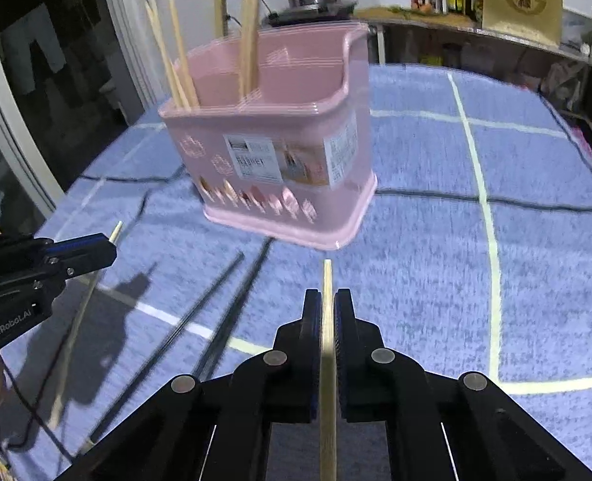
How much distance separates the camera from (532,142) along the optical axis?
0.822ft

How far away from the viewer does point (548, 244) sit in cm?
16.7

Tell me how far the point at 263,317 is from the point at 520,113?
41.1cm

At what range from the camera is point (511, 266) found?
6.57 inches

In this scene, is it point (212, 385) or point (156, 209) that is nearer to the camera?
point (212, 385)

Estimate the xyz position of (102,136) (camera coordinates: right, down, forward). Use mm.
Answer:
(-2125, -1064, 2557)

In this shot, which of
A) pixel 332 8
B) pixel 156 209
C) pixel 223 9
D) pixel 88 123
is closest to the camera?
pixel 156 209

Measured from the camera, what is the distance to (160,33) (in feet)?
0.56

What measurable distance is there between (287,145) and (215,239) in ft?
0.38

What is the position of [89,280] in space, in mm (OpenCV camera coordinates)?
(-213, 43, 248)

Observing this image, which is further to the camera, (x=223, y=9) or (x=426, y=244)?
(x=223, y=9)

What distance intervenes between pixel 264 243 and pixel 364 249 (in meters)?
0.08

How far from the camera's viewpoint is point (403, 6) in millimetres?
1011

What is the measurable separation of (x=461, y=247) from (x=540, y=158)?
17.7 cm

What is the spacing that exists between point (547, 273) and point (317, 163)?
181mm

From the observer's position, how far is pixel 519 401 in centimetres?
11.3

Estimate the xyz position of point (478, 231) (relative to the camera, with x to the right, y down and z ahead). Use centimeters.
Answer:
(13.7, -0.5, 19.3)

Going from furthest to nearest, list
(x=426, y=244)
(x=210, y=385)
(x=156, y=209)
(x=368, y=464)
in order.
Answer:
1. (x=156, y=209)
2. (x=426, y=244)
3. (x=368, y=464)
4. (x=210, y=385)

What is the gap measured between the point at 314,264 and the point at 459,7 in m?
1.41

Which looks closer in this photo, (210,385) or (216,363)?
(210,385)

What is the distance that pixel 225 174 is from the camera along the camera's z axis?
21.3cm

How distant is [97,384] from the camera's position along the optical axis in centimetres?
17.4

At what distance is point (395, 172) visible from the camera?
0.846 feet
